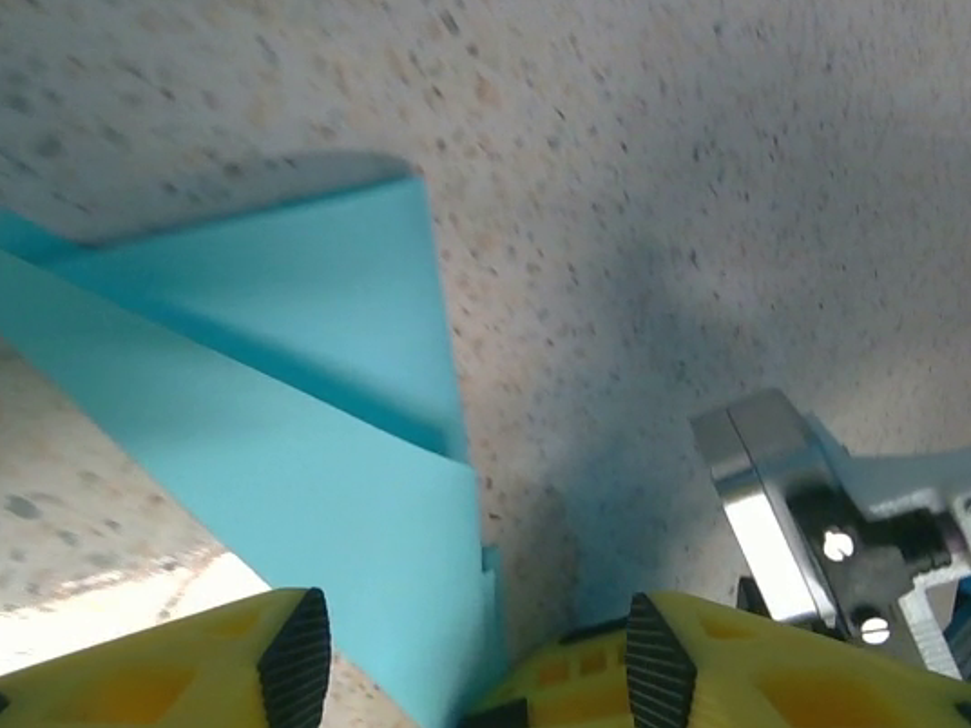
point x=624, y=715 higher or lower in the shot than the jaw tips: lower
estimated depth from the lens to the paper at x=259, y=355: 137 millimetres
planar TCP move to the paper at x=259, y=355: left by 42 millimetres, up by 12 millimetres
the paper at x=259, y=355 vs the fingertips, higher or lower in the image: higher
